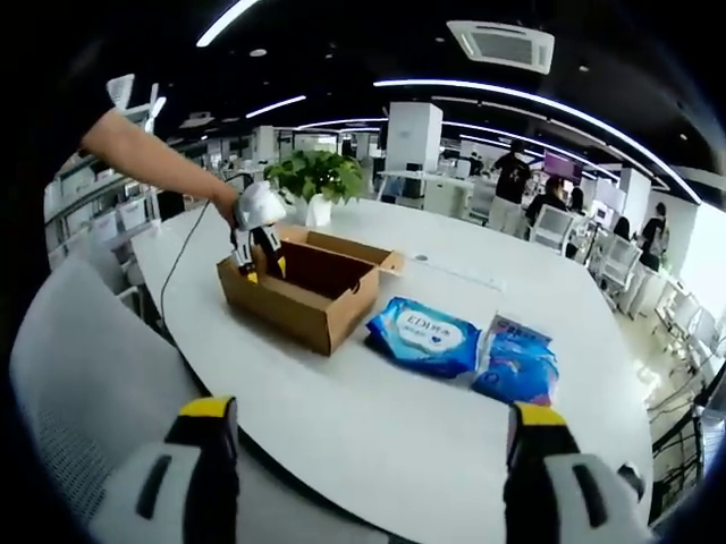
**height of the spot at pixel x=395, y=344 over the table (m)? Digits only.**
0.025

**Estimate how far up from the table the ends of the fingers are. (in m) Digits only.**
0.166

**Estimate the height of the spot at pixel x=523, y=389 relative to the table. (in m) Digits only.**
0.030

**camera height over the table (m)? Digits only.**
0.281

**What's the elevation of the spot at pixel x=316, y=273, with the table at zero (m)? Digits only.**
0.039

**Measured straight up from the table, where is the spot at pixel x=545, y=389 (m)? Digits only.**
0.040

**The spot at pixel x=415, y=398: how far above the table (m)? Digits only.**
0.000

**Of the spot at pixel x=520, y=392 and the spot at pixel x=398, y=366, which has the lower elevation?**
spot at pixel x=398, y=366

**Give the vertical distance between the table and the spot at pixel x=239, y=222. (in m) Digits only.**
0.177

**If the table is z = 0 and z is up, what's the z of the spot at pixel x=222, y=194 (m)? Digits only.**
0.226

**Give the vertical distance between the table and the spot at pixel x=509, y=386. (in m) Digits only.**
0.026

